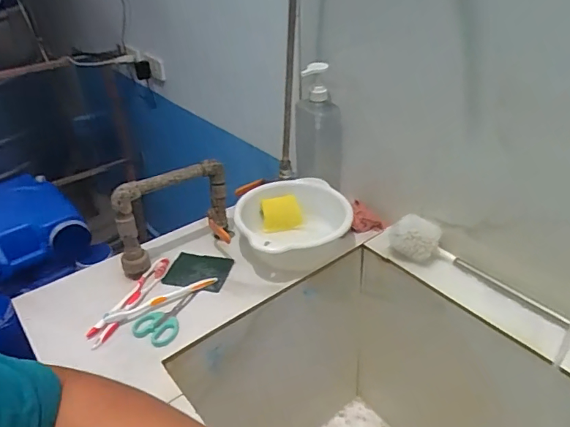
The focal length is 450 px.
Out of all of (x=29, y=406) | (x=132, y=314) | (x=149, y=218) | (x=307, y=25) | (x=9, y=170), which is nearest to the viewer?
(x=29, y=406)

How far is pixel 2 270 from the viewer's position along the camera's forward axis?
4.487ft

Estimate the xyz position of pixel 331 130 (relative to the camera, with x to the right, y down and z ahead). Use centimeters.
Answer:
(9.2, -16.5, 88.7)

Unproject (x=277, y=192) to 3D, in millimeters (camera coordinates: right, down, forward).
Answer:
(-14, -40, 858)

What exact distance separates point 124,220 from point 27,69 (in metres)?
1.345

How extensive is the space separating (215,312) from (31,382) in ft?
1.254

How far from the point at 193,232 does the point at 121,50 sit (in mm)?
1001

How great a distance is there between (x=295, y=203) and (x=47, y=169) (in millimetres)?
1369

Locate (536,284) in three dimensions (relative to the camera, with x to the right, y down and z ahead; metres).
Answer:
(0.391, 0.111, 0.689)

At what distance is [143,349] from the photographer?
64.0 cm

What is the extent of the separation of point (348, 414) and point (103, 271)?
614mm

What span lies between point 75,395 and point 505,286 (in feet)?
2.124

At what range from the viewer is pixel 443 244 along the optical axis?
0.767 m

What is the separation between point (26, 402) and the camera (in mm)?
304

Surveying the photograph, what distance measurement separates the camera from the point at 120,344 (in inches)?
25.44

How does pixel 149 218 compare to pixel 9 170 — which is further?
pixel 9 170

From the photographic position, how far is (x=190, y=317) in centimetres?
68.1

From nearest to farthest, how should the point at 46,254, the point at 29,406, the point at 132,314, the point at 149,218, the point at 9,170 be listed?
the point at 29,406 → the point at 132,314 → the point at 149,218 → the point at 46,254 → the point at 9,170

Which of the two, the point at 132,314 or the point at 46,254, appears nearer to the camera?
the point at 132,314

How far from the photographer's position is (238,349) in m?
0.705

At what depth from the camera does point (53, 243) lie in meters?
1.460

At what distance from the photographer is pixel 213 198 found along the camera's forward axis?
0.812 metres

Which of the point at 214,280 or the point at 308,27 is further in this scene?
the point at 308,27
